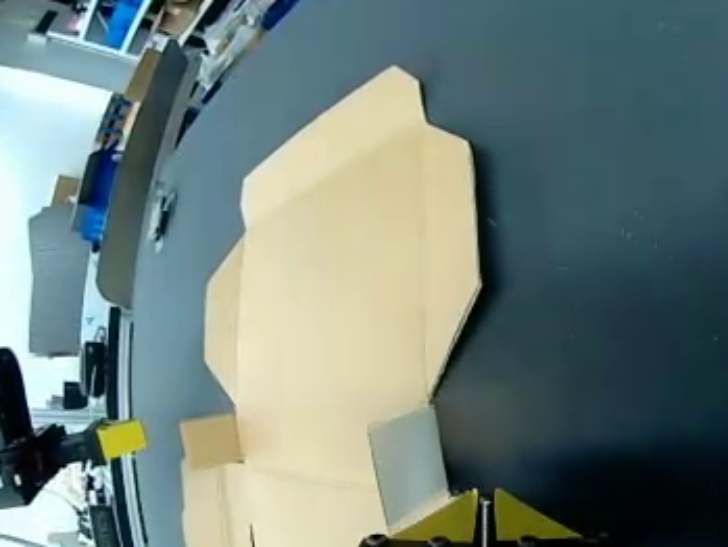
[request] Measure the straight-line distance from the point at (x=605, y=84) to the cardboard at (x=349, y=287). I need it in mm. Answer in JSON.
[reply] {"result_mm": 155}
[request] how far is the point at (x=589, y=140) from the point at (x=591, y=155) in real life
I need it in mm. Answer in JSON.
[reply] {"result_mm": 7}
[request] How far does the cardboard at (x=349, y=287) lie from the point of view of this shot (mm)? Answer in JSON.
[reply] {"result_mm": 231}
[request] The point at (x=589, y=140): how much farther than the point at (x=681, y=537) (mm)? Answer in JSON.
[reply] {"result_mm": 56}
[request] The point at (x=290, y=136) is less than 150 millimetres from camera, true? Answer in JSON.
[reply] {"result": false}
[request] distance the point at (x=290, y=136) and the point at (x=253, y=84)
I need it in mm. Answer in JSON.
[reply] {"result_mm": 182}
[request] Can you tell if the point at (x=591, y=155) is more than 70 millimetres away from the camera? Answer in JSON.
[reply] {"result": true}
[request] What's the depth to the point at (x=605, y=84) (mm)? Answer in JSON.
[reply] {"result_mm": 142}
